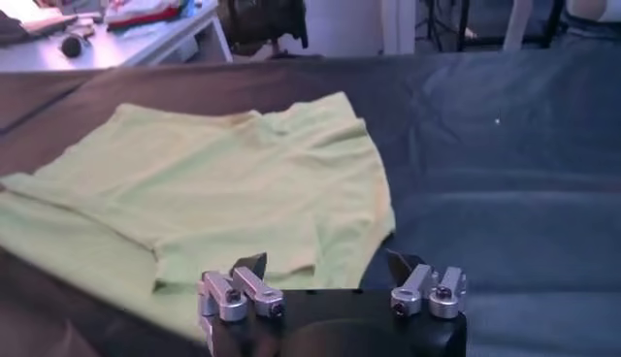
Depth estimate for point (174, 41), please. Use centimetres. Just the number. 105.2
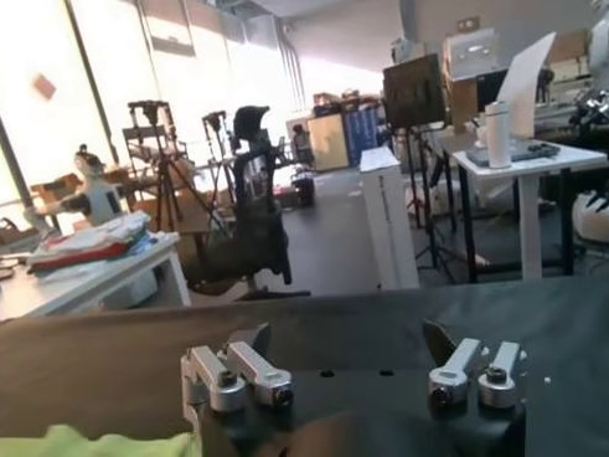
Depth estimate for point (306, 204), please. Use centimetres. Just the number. 535.7
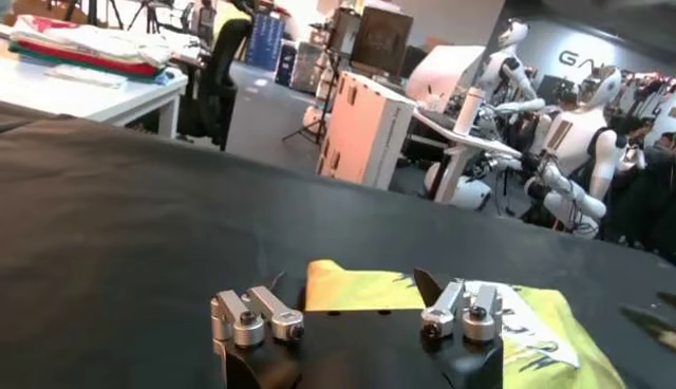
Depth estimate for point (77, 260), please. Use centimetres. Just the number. 28.1
